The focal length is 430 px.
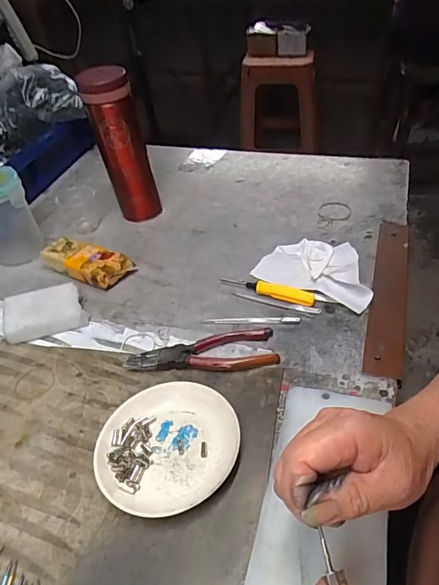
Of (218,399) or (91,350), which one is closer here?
(218,399)

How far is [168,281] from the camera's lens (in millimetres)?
546

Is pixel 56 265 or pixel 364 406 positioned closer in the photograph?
pixel 364 406

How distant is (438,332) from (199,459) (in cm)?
103.1

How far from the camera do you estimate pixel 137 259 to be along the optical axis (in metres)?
0.587

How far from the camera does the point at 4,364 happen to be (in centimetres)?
47.4

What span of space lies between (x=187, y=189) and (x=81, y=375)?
0.362m

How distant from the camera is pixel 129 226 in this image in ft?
2.131

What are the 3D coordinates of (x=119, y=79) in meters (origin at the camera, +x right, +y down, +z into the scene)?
(-0.112, -0.243, 0.542)

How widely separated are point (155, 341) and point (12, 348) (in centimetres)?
15.3

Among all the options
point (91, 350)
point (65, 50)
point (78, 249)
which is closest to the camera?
point (91, 350)

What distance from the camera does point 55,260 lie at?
1.857 feet

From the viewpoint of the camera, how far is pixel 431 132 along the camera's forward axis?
178.8 cm

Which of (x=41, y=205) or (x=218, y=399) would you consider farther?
(x=41, y=205)

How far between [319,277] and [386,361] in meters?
0.139

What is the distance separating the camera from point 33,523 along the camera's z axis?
343 millimetres

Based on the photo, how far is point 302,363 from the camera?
42.2 centimetres

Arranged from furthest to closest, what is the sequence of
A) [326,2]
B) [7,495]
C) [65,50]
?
1. [65,50]
2. [326,2]
3. [7,495]

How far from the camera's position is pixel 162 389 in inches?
15.78

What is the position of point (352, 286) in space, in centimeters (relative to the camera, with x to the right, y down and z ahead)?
(15.2, -0.5, 47.9)

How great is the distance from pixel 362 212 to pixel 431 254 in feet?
3.130

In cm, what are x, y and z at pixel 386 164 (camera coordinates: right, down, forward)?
(26.0, -19.5, 66.6)

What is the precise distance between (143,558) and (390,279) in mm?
378
